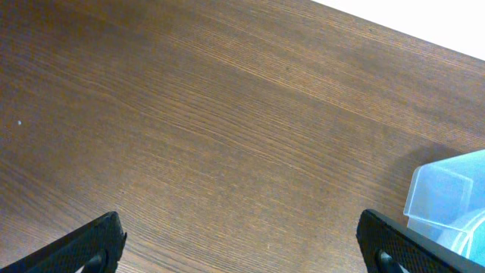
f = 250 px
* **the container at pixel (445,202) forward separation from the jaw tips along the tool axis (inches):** 6.6
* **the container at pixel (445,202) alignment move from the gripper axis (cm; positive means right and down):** (25.3, 13.5)
